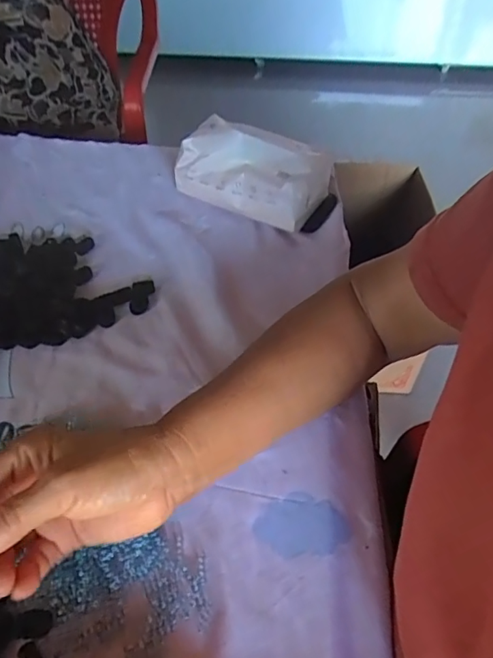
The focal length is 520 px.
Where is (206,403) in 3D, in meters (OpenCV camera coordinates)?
(-0.026, 0.049, 0.340)

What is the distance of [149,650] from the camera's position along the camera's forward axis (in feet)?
1.05

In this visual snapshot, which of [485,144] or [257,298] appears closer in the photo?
[257,298]

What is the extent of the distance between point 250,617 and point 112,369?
23.1 cm

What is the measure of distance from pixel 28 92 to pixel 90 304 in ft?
1.54

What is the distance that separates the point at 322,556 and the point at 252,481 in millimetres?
73

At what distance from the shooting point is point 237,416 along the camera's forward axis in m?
0.35

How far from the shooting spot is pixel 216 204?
588mm

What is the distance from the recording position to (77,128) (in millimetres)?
851

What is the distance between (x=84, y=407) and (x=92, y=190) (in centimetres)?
30.9

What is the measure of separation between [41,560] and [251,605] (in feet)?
0.45

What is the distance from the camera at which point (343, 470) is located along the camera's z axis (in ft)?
1.34

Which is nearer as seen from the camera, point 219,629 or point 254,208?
point 219,629

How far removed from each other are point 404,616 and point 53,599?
0.720 ft

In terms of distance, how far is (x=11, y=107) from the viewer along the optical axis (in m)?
0.78

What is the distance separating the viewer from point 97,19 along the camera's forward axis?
3.358 ft

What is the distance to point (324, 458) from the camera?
416mm

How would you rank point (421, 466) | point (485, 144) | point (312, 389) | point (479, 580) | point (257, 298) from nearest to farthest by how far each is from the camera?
1. point (479, 580)
2. point (421, 466)
3. point (312, 389)
4. point (257, 298)
5. point (485, 144)

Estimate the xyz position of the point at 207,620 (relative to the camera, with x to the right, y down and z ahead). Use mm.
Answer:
(-25, 189, 334)

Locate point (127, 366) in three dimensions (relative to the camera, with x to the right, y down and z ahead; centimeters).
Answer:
(-10.7, 3.3, 46.4)

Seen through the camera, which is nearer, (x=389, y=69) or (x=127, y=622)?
(x=127, y=622)

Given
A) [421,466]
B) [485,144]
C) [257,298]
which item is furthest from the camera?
[485,144]

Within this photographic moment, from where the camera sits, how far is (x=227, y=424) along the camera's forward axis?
0.34 metres
